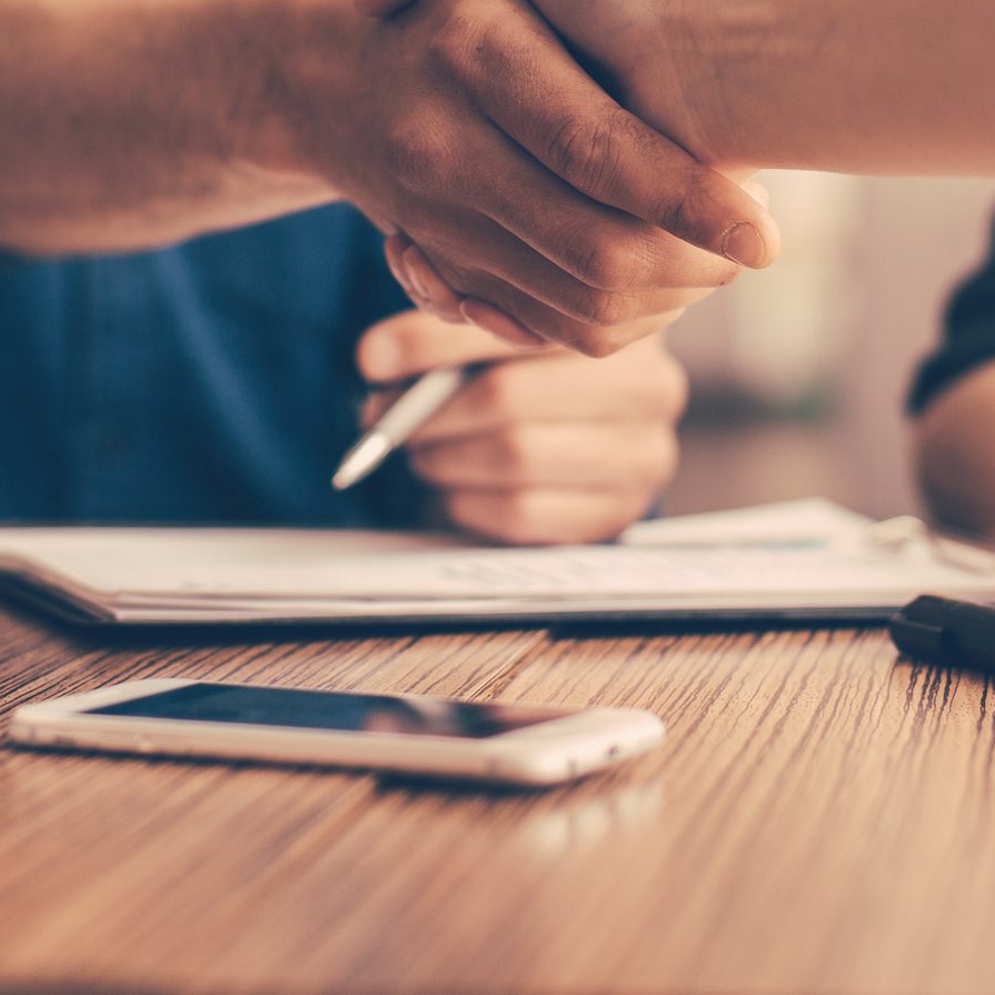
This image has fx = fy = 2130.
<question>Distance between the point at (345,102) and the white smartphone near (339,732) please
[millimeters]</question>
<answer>Roughly 249 millimetres</answer>
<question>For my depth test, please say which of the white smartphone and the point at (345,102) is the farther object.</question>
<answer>The point at (345,102)</answer>
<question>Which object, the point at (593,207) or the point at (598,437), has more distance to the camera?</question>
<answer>The point at (598,437)</answer>
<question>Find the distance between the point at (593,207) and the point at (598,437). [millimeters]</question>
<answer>Roughly 129 millimetres</answer>
